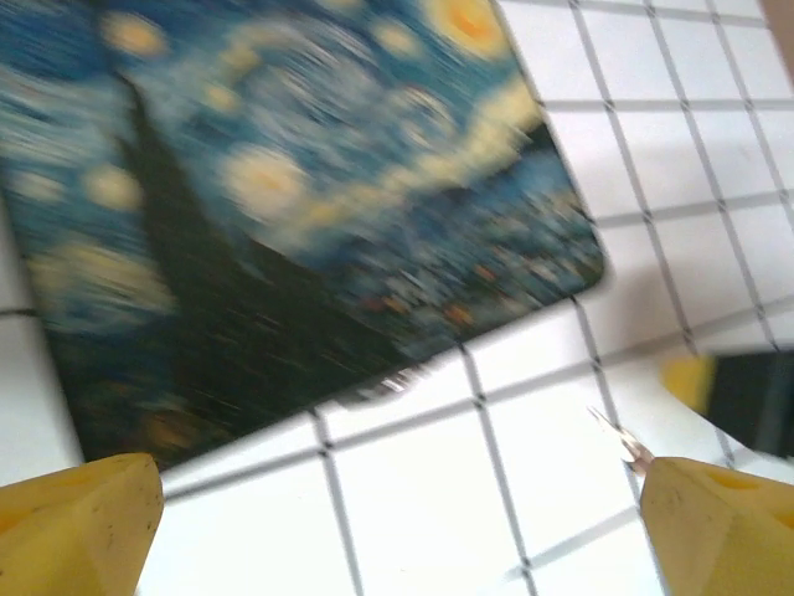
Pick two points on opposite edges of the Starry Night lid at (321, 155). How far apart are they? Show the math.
Real size ~ 23.4 cm
Edge pixels: (23, 253), (528, 88)
Apparent size = sqrt((528 - 23)**2 + (253 - 88)**2) = 531 px
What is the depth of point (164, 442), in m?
0.157
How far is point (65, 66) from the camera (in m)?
0.172
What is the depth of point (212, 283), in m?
0.174
